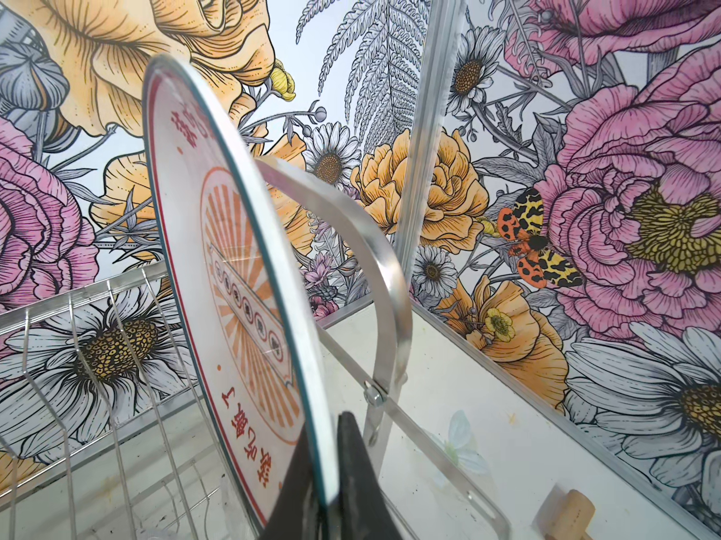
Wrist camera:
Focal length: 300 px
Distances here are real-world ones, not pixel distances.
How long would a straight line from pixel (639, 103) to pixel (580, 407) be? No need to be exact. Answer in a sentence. The distance is about 441 mm.
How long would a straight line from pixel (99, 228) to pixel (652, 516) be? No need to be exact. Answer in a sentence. The distance is about 763 mm.
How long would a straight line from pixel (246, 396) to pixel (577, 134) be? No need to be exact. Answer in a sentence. The distance is about 500 mm.
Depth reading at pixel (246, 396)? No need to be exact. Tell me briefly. Looks like 178 mm.
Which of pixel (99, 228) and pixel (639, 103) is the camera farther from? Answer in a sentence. Pixel (639, 103) is the more distant one.
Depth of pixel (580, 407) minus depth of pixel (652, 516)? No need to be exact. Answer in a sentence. Pixel (580, 407) is 121 mm farther back.
